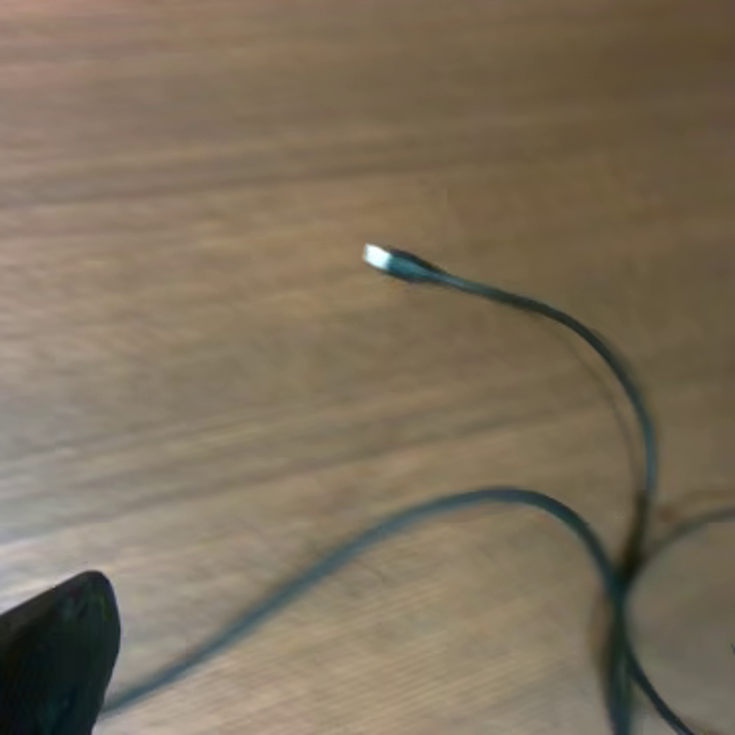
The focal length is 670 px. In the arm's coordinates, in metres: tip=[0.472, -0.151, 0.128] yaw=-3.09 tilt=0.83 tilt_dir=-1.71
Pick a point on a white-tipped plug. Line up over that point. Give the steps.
White-tipped plug: at (382, 260)
Where the gripper would land: (360, 621)
Gap right in the image ≈ 0.002 m
Gap up in the image ≈ 0.136 m
Image right, in the arm's axes = (cos(yaw), sin(yaw)) = (cos(-3.09), sin(-3.09)) = (-0.999, -0.052)
Image up, in the arm's axes = (-sin(yaw), cos(yaw)) = (0.052, -0.999)
Move = gap right × image right + gap up × image up = 0.002 × (-0.999, -0.052) + 0.136 × (0.052, -0.999) = (0.005, -0.136) m
Target = tip + move = (0.472, -0.151) + (0.005, -0.136) = (0.477, -0.287) m
Length of the move = √(0.005² + (-0.136)²) = 0.136 m
Already lined up (within 0.02 m)? 0.136 ≥ 0.02, so no
